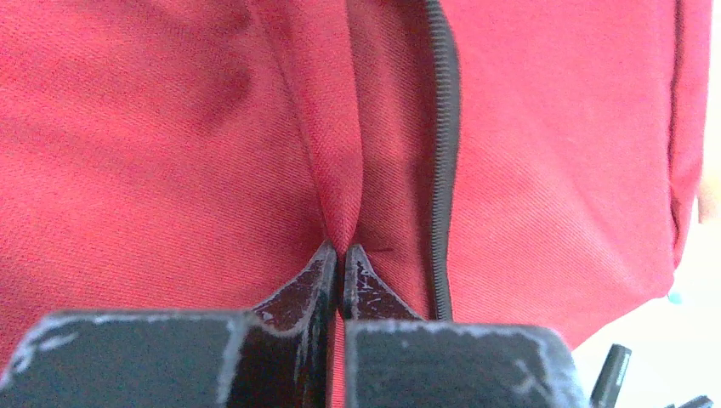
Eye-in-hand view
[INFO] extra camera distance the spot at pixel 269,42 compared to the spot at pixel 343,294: 45 millimetres
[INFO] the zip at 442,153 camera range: 147 millimetres
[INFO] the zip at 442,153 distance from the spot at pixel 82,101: 129 millimetres
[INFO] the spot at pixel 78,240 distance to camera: 125 millimetres
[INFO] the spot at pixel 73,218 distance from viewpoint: 124 millimetres
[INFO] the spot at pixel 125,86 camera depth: 126 millimetres
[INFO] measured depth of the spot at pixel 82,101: 122 millimetres
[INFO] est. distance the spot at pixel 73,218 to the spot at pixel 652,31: 281 millimetres
